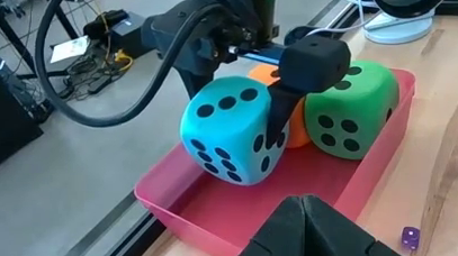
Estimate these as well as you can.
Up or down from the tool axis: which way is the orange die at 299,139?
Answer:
down
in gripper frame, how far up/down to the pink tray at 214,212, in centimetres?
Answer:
down: 14.2
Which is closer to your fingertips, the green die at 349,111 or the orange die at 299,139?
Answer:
green die
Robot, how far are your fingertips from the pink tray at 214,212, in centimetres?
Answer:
28.7
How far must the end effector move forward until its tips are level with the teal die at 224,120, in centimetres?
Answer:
20.8
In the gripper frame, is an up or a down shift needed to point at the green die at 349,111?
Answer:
down
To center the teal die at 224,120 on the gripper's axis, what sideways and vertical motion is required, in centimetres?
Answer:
left: 4.9, down: 3.3
